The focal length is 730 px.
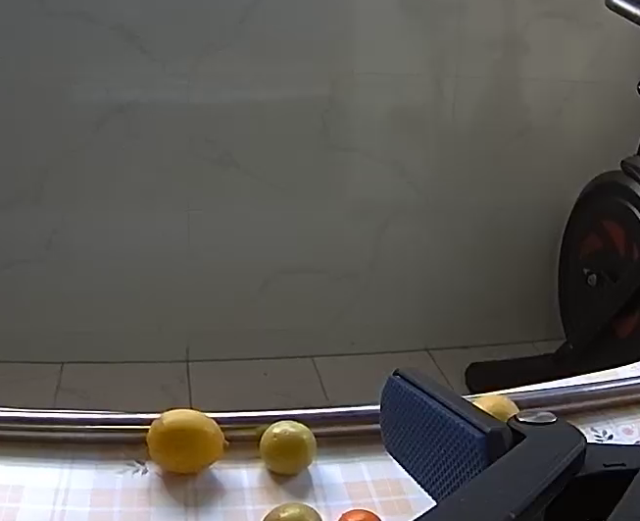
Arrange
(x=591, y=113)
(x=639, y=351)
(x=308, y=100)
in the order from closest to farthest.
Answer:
(x=639, y=351)
(x=308, y=100)
(x=591, y=113)

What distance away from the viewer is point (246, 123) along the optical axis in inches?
60.91

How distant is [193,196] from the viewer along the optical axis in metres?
1.584

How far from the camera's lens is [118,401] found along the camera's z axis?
1.549 m

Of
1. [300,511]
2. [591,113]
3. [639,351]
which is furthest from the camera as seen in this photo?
[591,113]

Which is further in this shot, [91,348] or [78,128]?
[91,348]

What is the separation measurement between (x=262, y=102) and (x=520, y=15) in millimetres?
639

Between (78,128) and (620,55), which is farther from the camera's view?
(620,55)

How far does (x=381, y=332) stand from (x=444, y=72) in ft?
2.079

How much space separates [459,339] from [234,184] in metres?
0.706

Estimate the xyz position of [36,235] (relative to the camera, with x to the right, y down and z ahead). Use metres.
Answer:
(-0.625, -0.051, 1.543)

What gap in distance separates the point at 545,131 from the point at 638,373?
3.351 ft

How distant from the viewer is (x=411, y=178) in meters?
1.670

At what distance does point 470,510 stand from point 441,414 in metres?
0.041

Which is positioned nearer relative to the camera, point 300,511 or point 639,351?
point 300,511

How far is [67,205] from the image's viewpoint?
60.35 inches

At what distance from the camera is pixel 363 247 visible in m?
1.709

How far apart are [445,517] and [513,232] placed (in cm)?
175.4

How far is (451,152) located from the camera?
166.7cm

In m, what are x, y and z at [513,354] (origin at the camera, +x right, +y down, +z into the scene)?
(0.501, 0.241, 1.832)

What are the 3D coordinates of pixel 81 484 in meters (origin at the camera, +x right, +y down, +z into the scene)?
(-0.190, 0.189, 0.569)

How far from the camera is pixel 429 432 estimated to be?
125 millimetres

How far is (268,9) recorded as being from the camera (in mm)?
1468
